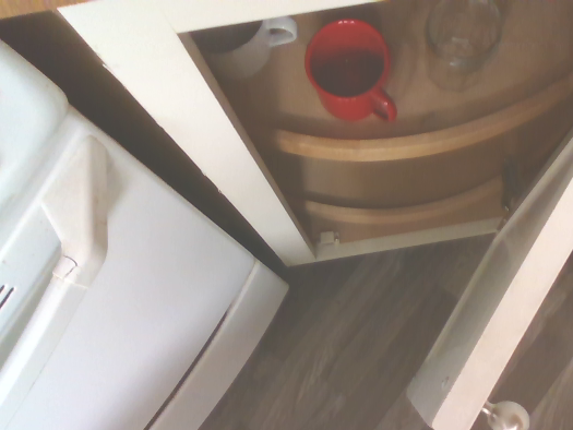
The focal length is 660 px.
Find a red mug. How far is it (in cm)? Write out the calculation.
Position in the image: (347, 59)
Edges: (309, 78), (389, 67)
Span in the image = sqrt((389 - 309)**2 + (78 - 67)**2) = 81 px
True span ~ 8.6 cm
Depth = focal length * true span / span in the image = 660 * 8.6 / 81 = 70.1 cm
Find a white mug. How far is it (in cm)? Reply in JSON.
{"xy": [231, 64], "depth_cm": 73.5}
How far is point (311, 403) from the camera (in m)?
1.12
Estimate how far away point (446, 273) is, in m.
1.15
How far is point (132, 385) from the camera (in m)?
0.71
